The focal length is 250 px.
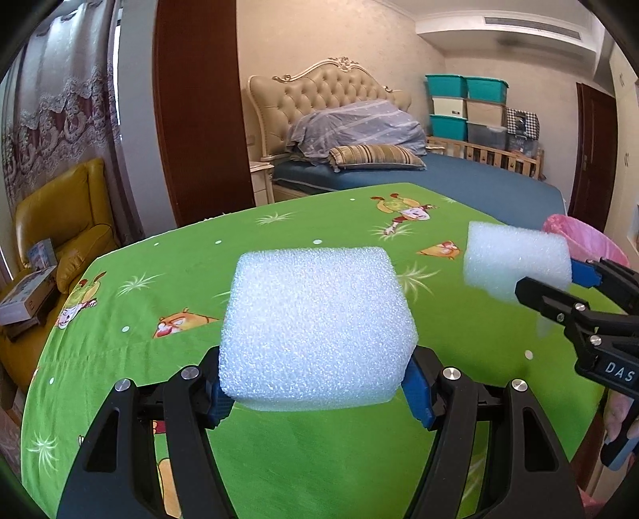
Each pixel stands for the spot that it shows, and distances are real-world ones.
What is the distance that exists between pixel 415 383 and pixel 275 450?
10.9 cm

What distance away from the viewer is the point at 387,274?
0.327 ft

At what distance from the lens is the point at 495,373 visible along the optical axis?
0.147 meters

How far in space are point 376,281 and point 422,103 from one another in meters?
3.799

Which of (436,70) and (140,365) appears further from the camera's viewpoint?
(436,70)

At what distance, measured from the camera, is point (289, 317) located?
84mm

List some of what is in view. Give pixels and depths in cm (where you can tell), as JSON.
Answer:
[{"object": "green tablecloth", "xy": [280, 459], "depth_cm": 11.5}, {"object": "yellow armchair", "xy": [60, 216]}, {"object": "pink bag", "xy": [587, 244]}, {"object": "foam block", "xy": [515, 260], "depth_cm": 12.7}]

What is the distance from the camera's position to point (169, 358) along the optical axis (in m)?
0.183

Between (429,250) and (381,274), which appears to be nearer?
(381,274)

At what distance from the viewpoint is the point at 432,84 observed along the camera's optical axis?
8.346ft

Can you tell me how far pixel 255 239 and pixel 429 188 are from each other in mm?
913

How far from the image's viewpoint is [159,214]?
1267 mm

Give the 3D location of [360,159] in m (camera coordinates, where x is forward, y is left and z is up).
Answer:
(1.314, -0.220, 0.598)

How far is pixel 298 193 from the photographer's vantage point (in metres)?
1.687

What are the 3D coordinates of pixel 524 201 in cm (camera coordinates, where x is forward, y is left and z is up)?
(89.8, -102.1, 31.4)

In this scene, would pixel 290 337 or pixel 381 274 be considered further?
pixel 381 274

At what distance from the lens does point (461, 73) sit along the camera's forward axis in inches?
104.75

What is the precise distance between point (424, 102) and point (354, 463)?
393.0 centimetres
